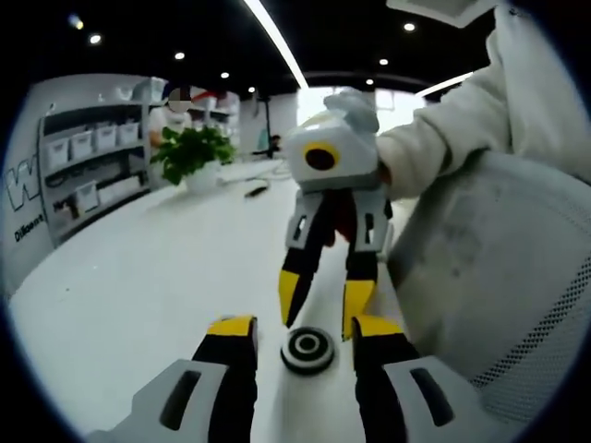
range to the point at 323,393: 0.110 m
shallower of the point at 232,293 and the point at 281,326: the point at 281,326
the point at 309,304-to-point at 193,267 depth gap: 0.069 m
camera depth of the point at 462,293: 0.153 m
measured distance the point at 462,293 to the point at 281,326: 0.201 m
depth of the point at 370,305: 0.193 m
